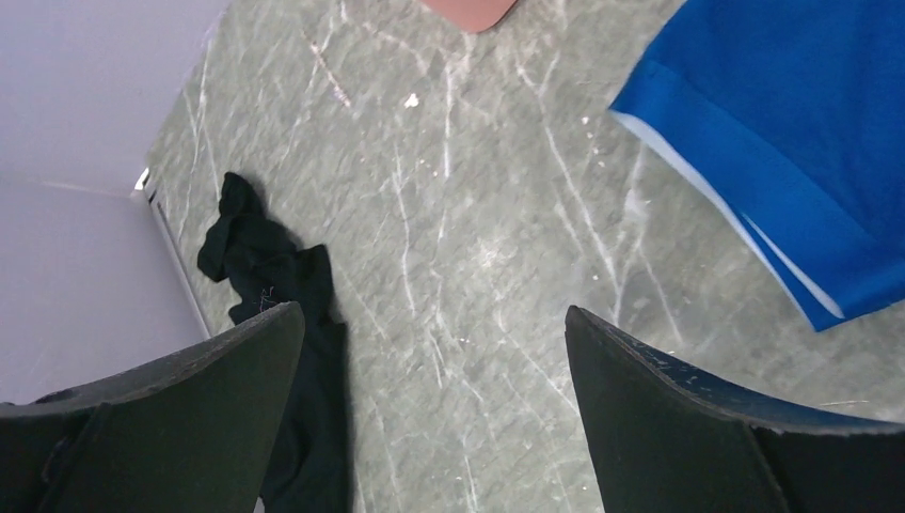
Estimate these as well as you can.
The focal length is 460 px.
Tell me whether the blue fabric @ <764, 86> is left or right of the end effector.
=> right
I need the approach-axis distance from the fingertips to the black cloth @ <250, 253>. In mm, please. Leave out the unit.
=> 183
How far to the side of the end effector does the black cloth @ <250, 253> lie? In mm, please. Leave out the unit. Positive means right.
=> -177
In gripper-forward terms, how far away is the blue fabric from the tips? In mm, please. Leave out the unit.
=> 124
